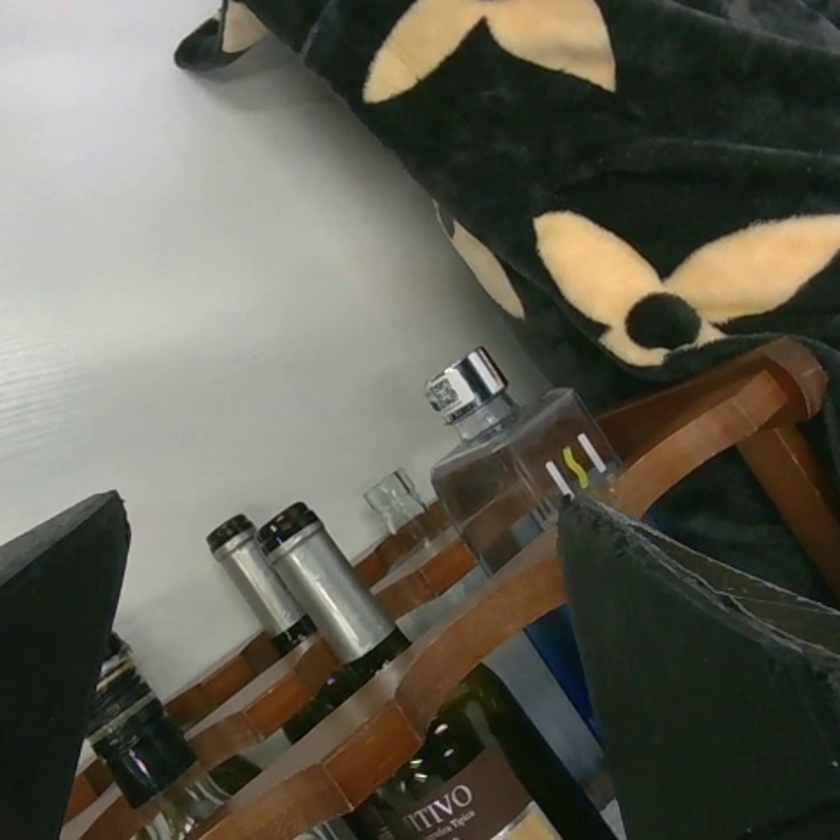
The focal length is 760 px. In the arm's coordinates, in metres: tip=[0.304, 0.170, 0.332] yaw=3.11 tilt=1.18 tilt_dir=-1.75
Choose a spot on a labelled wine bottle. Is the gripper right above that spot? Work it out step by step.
Labelled wine bottle: at (483, 786)
Going straight down, the gripper lands at: (155, 588)
Gap right in the picture ≈ 0.107 m
Gap up in the picture ≈ -0.082 m
Picture right, in the arm's axes = (cos(yaw), sin(yaw)) = (cos(3.11), sin(3.11)) = (-1.000, 0.032)
Picture up, in the arm's axes = (-sin(yaw), cos(yaw)) = (-0.032, -1.000)
Move = gap right * picture right + gap up * picture up = 0.107 * (-1.000, 0.032) + (-0.082) * (-0.032, -1.000) = (-0.104, 0.085) m
New position = tip + move = (0.304, 0.170) + (-0.104, 0.085) = (0.200, 0.255) m
Distance to move = sqrt((-0.104)^2 + 0.085^2) = 0.134 m
Lined up (within 0.02 m)? 0.134 >= 0.02, so no
